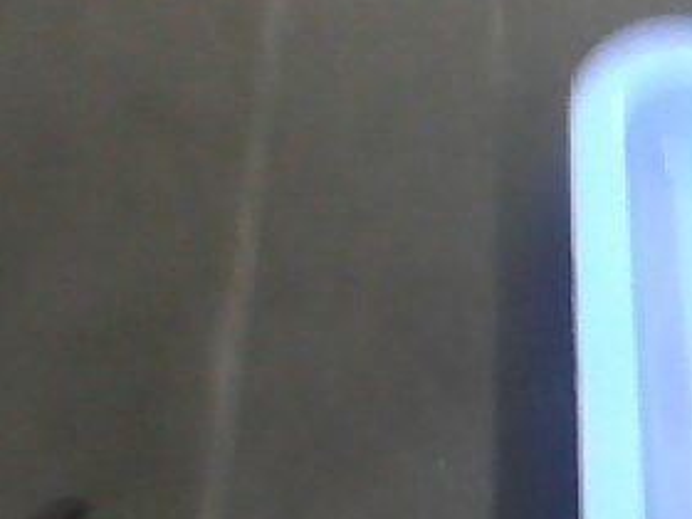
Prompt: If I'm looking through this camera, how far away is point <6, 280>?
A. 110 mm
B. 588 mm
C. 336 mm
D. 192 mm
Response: C.

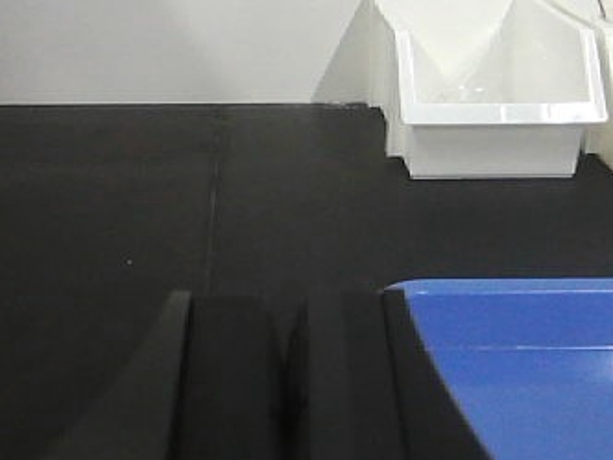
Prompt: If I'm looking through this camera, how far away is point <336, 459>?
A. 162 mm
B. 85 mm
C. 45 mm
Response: B.

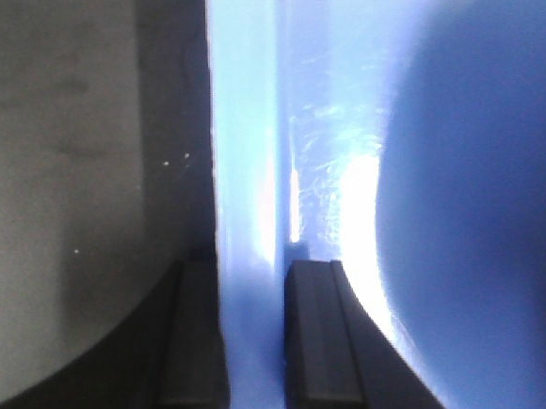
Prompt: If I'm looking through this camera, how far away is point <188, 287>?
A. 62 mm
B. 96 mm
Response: B.

